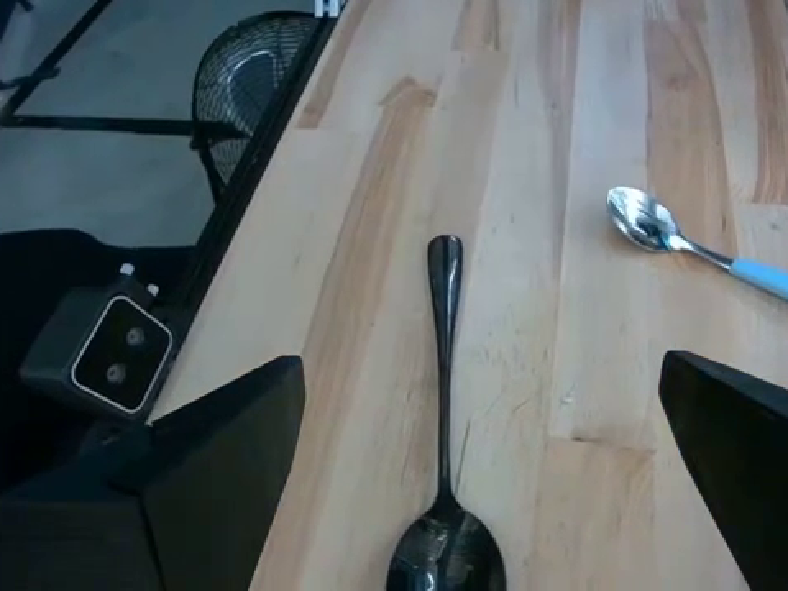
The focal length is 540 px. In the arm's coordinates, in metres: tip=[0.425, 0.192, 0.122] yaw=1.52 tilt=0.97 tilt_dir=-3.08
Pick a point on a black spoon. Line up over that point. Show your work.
Black spoon: at (447, 429)
Where the gripper would land: (525, 517)
Offset right in the picture ≈ -0.031 m
Offset up in the picture ≈ 0.036 m
Picture right, in the arm's axes = (cos(yaw), sin(yaw)) = (cos(1.52), sin(1.52)) = (0.051, 0.999)
Picture up, in the arm's axes = (-sin(yaw), cos(yaw)) = (-0.999, 0.051)
Move = offset right × picture right + offset up × picture up = -0.031 × (0.051, 0.999) + 0.036 × (-0.999, 0.051) = (-0.038, -0.029) m
New position = tip + move = (0.425, 0.192) + (-0.038, -0.029) = (0.387, 0.163) m
Length of the move = √((-0.038)² + (-0.029)²) = 0.048 m
Already lined up (within 0.02 m)? 0.048 ≥ 0.02, so no
